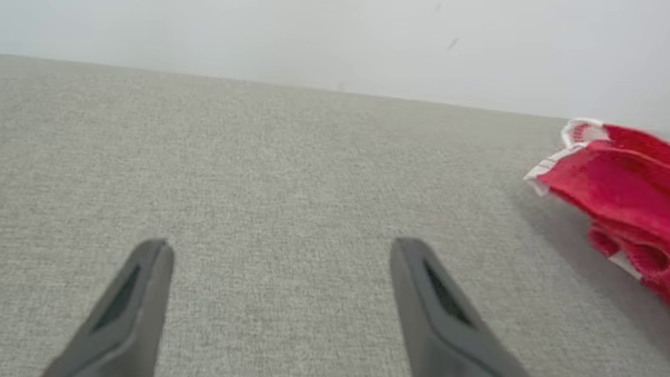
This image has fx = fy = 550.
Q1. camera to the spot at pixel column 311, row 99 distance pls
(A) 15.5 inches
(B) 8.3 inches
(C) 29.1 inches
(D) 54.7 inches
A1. (A) 15.5 inches

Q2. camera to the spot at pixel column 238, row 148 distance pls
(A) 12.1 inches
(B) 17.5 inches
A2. (A) 12.1 inches

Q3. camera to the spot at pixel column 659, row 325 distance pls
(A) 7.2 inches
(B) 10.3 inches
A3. (B) 10.3 inches

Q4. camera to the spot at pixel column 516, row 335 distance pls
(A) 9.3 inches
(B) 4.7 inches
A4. (A) 9.3 inches

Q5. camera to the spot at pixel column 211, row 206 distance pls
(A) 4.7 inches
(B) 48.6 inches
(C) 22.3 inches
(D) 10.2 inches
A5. (D) 10.2 inches

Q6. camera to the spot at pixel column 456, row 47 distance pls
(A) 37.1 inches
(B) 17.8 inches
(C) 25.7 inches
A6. (C) 25.7 inches

